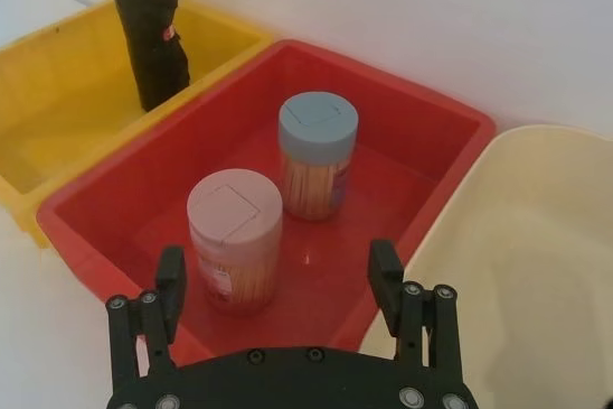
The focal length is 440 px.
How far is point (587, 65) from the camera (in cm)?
25.6
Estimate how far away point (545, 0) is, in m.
0.252
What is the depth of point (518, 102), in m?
0.294
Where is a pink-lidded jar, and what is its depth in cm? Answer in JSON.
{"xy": [234, 239], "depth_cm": 21.2}
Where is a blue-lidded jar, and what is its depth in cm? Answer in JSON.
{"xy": [318, 152], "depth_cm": 26.6}
